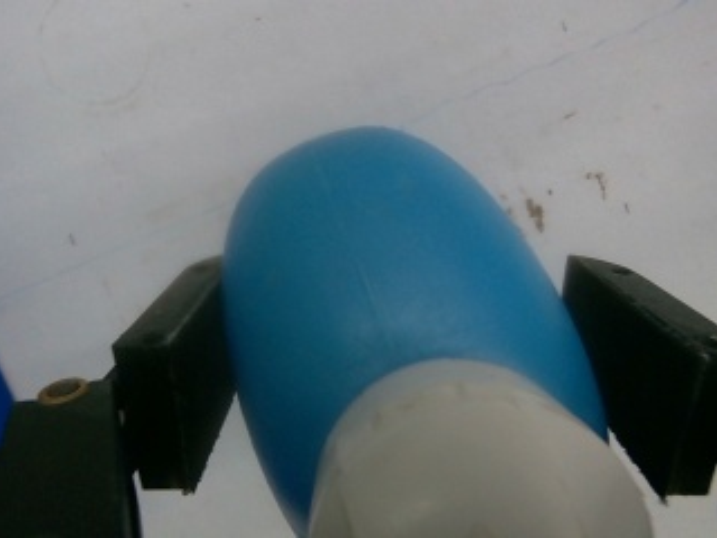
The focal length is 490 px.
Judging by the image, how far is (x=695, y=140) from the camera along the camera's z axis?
0.226 metres

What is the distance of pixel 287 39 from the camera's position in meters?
0.218

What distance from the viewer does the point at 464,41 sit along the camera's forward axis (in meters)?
0.219

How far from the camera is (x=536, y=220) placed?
0.229m

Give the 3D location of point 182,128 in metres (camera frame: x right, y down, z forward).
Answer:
(-0.080, -0.064, 0.221)

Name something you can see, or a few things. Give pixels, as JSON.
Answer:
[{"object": "blue bottle", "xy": [386, 292]}]

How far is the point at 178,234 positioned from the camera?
0.226 m

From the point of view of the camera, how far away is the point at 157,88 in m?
0.219

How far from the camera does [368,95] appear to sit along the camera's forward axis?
221 mm

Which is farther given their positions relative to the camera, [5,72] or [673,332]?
[5,72]

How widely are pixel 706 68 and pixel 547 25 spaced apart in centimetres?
7.7

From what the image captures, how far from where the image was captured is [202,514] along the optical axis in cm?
24.1

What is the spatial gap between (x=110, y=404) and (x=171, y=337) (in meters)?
0.012

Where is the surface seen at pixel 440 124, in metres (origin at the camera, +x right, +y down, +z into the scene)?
(0.037, -0.066, 0.223)

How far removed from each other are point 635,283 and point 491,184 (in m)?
0.143

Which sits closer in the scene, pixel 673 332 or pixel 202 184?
pixel 673 332

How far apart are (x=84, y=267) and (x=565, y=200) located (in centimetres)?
22.8
